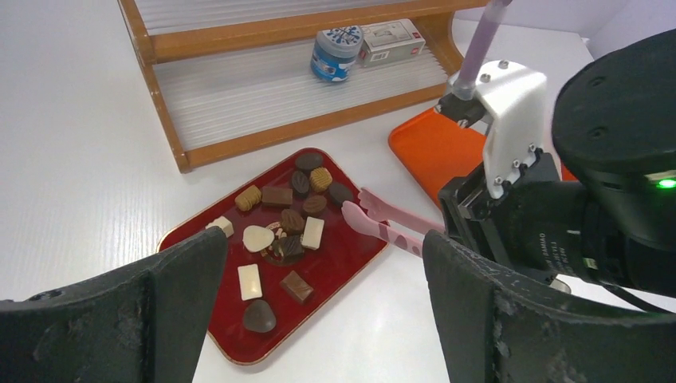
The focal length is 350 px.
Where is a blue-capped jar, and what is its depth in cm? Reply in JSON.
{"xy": [339, 40], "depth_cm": 46.1}
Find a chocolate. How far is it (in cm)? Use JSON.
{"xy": [292, 283], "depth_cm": 38.0}
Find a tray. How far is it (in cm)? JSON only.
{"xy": [329, 265], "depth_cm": 41.3}
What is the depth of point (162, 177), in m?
0.409
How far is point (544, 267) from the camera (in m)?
0.203
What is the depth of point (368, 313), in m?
0.404
